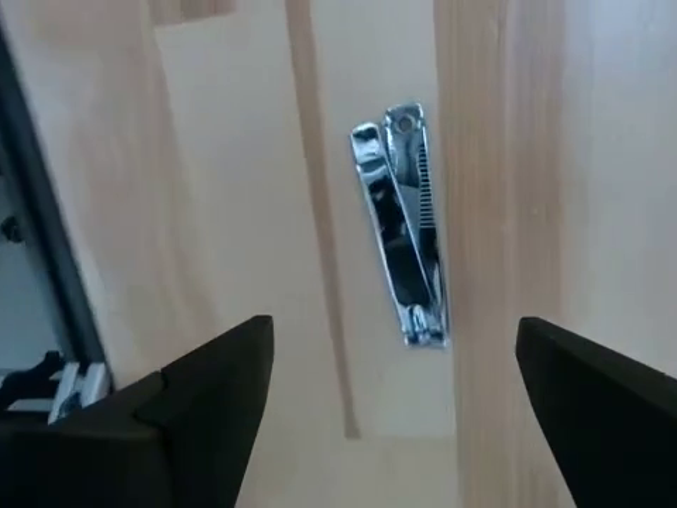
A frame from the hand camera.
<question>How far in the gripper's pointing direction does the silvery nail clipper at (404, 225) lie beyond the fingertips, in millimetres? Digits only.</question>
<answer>50</answer>
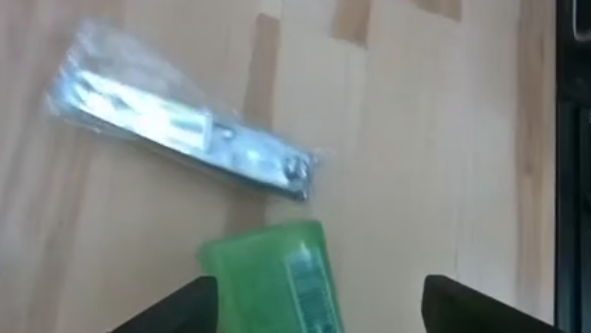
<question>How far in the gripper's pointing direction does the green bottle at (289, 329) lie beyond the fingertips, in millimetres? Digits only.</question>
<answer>10</answer>
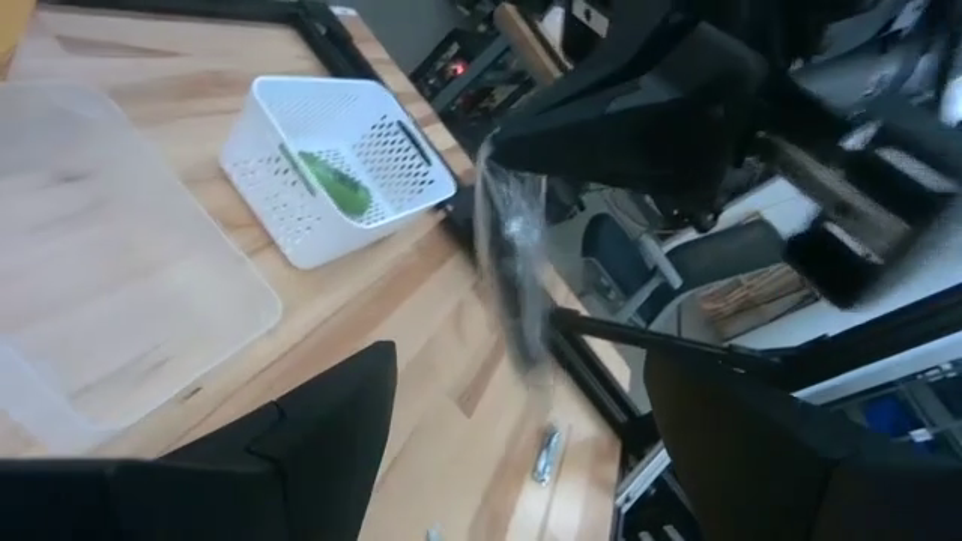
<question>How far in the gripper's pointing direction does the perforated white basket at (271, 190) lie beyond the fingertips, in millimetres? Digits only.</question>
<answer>298</answer>
